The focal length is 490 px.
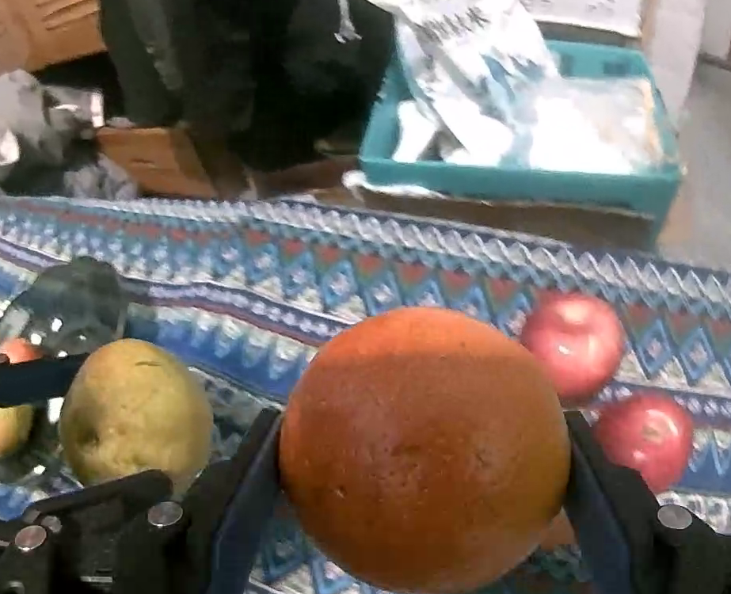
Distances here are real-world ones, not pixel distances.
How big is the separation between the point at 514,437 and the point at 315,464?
38 millimetres

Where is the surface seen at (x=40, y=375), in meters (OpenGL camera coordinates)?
(-0.140, -0.033, -0.174)

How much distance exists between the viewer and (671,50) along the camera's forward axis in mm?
815

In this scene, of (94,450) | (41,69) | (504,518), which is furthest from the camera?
(41,69)

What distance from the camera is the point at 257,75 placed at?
2.087 feet

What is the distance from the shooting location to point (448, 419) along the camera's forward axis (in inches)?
3.28

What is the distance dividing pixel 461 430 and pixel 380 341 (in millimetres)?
25

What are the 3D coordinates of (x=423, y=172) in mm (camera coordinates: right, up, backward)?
(60, 133, -506)

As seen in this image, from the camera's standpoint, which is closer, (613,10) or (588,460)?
(588,460)

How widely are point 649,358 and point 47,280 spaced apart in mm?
579

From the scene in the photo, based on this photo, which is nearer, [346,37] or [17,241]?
[346,37]

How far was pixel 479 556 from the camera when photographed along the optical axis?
81 millimetres

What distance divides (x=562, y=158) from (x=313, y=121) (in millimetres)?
552

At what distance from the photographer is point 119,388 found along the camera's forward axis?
0.16 m

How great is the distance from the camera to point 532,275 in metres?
0.36

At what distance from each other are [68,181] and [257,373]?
881 millimetres

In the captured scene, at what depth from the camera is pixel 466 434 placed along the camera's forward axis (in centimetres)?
8.2

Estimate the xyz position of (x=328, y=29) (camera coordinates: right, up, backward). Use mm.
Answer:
(-58, 357, -587)

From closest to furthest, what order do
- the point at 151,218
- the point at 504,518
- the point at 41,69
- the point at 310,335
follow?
1. the point at 504,518
2. the point at 310,335
3. the point at 151,218
4. the point at 41,69

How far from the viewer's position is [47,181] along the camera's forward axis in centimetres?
89.3

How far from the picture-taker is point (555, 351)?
0.918 ft

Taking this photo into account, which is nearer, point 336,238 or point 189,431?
point 189,431

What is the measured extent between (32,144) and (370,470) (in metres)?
1.05
